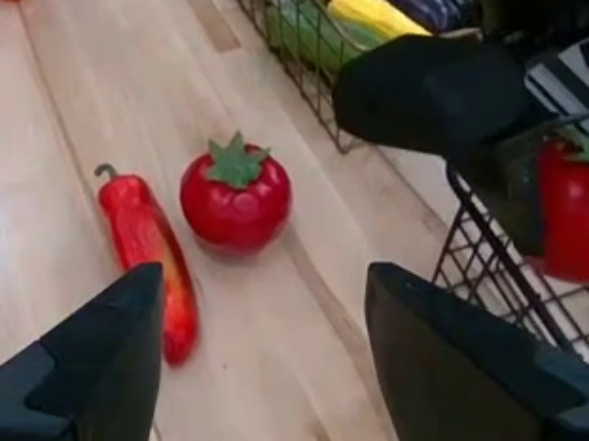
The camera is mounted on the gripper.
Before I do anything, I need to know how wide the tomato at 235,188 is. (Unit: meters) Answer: about 0.066 m
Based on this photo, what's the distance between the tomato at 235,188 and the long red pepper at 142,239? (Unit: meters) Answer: about 0.063 m
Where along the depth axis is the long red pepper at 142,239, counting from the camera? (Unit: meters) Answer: about 0.367 m
